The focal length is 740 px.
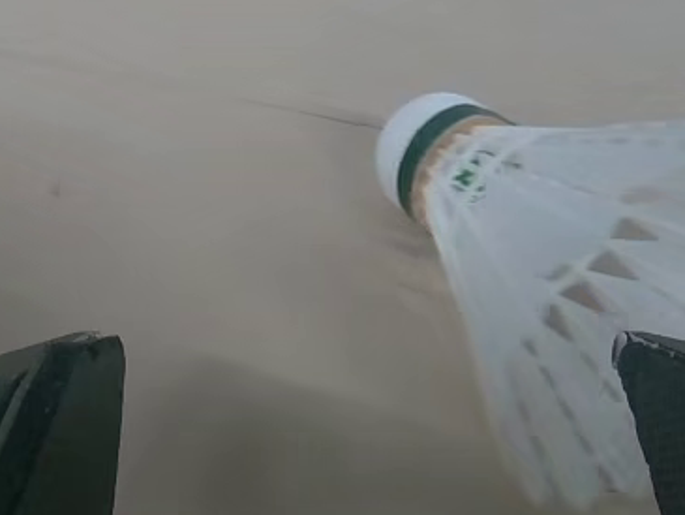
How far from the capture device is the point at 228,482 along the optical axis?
0.105 meters

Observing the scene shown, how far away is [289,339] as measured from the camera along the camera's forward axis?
12.8cm

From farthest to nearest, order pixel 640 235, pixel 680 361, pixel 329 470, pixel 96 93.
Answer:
pixel 96 93
pixel 640 235
pixel 329 470
pixel 680 361

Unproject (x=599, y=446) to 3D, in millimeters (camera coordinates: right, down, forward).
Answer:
(40, 30, 116)

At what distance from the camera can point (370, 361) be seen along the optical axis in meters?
0.127

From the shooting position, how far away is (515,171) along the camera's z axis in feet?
0.427

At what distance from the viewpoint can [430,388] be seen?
125 mm

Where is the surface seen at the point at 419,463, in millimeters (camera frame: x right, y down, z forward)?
(12, 32, 113)

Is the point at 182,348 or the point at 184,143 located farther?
the point at 184,143

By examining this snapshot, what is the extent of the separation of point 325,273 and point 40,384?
7.6 cm

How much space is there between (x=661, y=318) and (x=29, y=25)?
0.536 feet

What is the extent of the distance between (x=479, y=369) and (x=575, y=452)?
0.066 ft

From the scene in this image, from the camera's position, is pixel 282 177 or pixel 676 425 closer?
pixel 676 425

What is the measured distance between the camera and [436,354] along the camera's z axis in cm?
13.1

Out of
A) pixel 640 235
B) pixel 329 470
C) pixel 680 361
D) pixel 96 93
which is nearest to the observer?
pixel 680 361

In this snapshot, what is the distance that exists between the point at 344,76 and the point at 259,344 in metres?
0.088

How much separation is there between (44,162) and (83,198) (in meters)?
0.015

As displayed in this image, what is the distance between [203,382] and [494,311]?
0.159ft

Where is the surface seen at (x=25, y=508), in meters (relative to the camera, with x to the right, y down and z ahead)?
(-0.028, 0.022, 0.061)

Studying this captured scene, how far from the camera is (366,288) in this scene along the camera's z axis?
0.140 m

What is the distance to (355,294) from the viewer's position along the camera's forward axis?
13.8cm

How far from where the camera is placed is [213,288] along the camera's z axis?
13.3cm

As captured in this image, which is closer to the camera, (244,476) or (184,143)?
(244,476)
